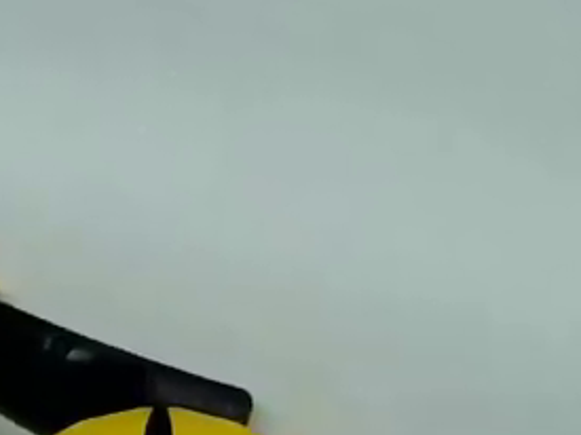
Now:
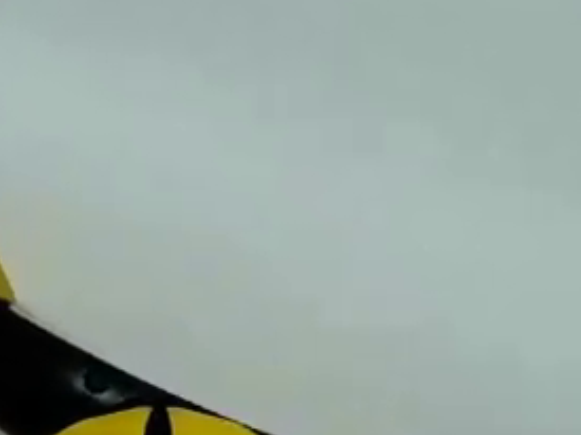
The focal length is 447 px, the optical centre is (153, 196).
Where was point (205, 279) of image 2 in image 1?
[160, 247]
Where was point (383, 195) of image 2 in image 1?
[322, 149]
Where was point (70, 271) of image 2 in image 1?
[42, 256]
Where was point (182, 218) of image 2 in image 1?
[136, 195]
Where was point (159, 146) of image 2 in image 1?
[112, 136]
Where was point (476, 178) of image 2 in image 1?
[417, 121]
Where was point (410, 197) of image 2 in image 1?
[350, 147]
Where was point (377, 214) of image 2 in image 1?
[317, 167]
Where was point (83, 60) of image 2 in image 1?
[43, 71]
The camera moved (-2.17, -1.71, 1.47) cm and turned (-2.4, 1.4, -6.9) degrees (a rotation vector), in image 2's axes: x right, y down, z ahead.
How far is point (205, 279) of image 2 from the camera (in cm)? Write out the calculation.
Same point in image 1: (160, 247)
Lens distortion: small
With the camera's turn undone = (160, 247) rotated by (2.4, -1.4, 6.9) degrees = (144, 228)
Parallax in x = 144 - 205 = -61 px
Pixels from centre = 144 - 153 = -9 px
Depth = (focal length · move right - pixels from centre · move ahead) / parallax = (447 · (-2.17) - (-9) · 1.47) / (-61) = (-969.99 - (-13.23)) / (-61) = -956.76 / (-61) = 15.7 cm
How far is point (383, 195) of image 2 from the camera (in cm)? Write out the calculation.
Same point in image 1: (322, 149)
Lens distortion: too large to triangulate
Estimated depth ≈ 15.3 cm
